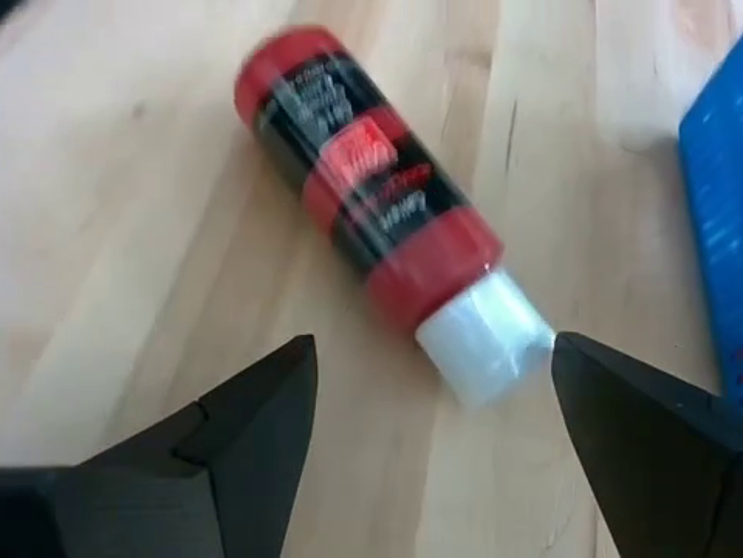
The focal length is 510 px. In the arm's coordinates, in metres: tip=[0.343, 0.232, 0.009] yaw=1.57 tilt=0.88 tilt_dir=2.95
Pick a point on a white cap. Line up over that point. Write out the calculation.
White cap: at (480, 349)
Going straight down, the gripper lands at: (448, 361)
Error right in the picture ≈ 0.005 m
Error up in the picture ≈ 0.001 m
Picture right, in the arm's axes = (cos(yaw), sin(yaw)) = (cos(1.57), sin(1.57)) = (0.001, 1.000)
Picture up, in the arm's axes = (-sin(yaw), cos(yaw)) = (-1.000, 0.001)
Move = error right * picture right + error up * picture up = 0.005 * (0.001, 1.000) + 0.001 * (-1.000, 0.001) = (-0.001, 0.005) m
Target = tip + move = (0.343, 0.232) + (-0.001, 0.005) = (0.342, 0.237) m
Distance to move = sqrt((-0.001)^2 + 0.005^2) = 0.005 m
Lined up to begin with (within 0.02 m)? 0.005 < 0.02, so yes
